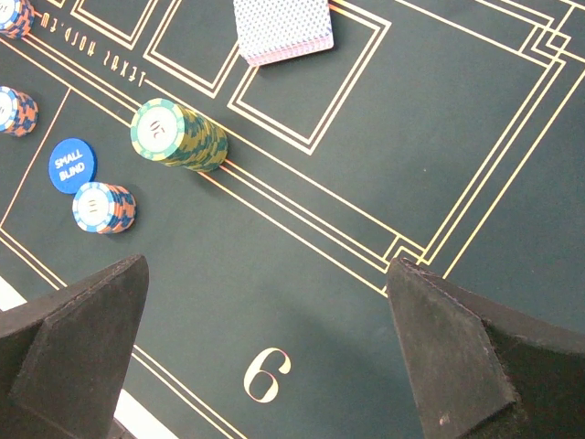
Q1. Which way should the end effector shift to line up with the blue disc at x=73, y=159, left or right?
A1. left

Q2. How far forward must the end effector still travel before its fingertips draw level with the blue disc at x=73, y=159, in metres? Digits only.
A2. 0.180

